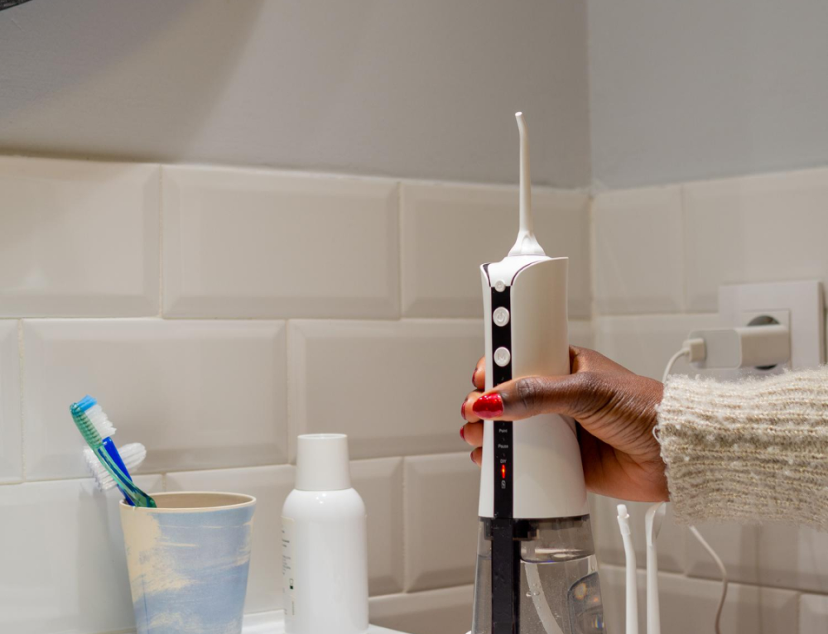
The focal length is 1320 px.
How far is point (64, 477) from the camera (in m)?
0.868
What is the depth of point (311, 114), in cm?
97.1
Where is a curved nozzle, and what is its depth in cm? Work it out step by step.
Pixel: (526, 200)
Edges: (522, 112), (527, 255)
Size in the image = sqrt((527 - 522)^2 + (255 - 112)^2) = 143 px
Real size: about 8.5 cm
Depth = focal length * real size / size in the image = 1320 * 8.5 / 143 = 78.5 cm
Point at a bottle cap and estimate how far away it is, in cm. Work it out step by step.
Pixel: (322, 463)
Edges: (320, 434), (324, 490)
Size in the image = sqrt((324 - 320)^2 + (490 - 434)^2) = 56 px
Real size: about 3.7 cm
Depth = focal length * real size / size in the image = 1320 * 3.7 / 56 = 87.2 cm
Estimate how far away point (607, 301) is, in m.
1.091
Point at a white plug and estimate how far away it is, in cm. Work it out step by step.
Pixel: (739, 347)
Edges: (685, 347), (790, 344)
Size in the image = sqrt((790 - 685)^2 + (347 - 344)^2) = 105 px
Real size: about 7.6 cm
Depth = focal length * real size / size in the image = 1320 * 7.6 / 105 = 95.5 cm
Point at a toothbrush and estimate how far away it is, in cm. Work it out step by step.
Pixel: (104, 433)
Edges: (86, 395), (132, 503)
Size in the image = sqrt((132 - 86)^2 + (503 - 395)^2) = 117 px
Real size: about 7.5 cm
Depth = focal length * real size / size in the image = 1320 * 7.5 / 117 = 84.6 cm
